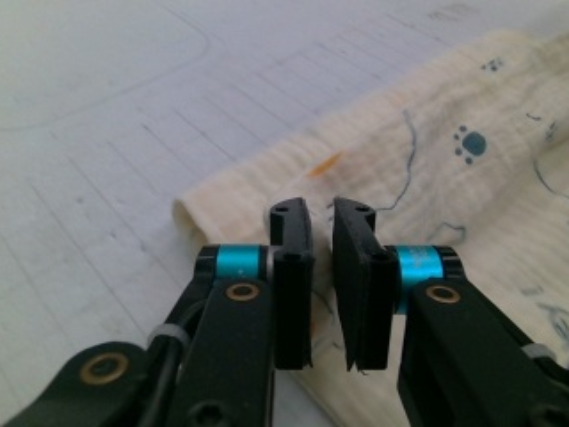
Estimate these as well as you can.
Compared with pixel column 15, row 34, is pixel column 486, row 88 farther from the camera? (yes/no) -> No
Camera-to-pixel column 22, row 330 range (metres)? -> Pixel column 22, row 330 sits about 0.130 m away.
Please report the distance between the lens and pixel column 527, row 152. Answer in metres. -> I'd say 0.186 m.
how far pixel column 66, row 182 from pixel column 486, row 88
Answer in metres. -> Straight line: 0.208 m.
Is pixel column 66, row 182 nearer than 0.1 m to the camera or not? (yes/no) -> No
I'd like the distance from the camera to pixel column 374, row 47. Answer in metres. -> 0.270 m or so.
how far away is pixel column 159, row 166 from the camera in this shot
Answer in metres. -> The depth is 0.181 m.
